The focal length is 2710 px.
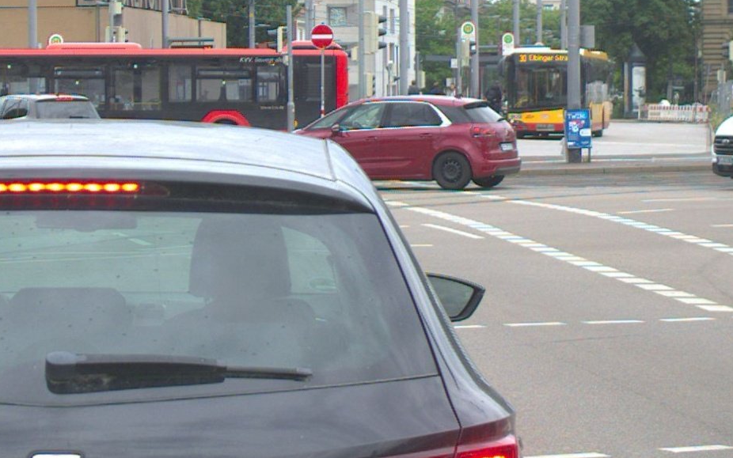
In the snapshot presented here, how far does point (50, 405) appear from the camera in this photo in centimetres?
424

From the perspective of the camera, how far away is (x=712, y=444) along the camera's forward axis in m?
12.6

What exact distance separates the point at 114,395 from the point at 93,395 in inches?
1.3

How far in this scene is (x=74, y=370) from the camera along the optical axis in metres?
4.33

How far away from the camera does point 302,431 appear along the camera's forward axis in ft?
14.4

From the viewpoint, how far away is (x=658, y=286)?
23.2 metres

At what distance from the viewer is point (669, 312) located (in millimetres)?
20616

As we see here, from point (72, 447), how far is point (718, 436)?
8893 mm

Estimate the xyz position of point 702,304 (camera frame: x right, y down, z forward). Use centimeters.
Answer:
(263, 58, 2149)

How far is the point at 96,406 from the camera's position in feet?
14.1

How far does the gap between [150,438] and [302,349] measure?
1.00ft

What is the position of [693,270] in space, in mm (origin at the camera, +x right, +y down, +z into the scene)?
(2989, 371, 25060)

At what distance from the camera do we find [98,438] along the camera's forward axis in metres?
4.38

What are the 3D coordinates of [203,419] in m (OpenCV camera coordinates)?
(-0.26, 0.30, 4.24)

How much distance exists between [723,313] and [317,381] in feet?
53.5

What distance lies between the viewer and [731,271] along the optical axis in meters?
25.1
